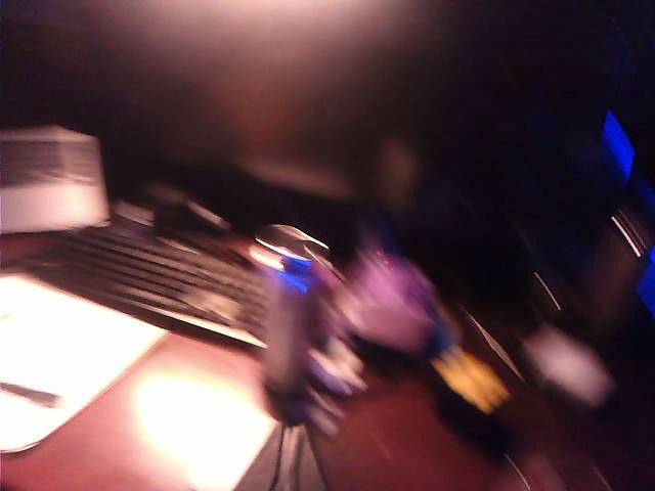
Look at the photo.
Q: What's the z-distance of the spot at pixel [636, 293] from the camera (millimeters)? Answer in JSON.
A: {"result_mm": 693}
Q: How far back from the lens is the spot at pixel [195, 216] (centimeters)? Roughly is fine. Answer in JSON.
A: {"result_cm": 85}
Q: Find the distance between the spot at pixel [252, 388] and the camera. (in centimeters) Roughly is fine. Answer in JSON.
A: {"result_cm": 58}
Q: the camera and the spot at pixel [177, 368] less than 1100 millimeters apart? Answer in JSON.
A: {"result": true}
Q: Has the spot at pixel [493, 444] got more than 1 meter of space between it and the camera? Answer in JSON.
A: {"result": false}
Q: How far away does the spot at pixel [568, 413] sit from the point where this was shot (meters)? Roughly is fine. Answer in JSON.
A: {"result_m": 0.59}
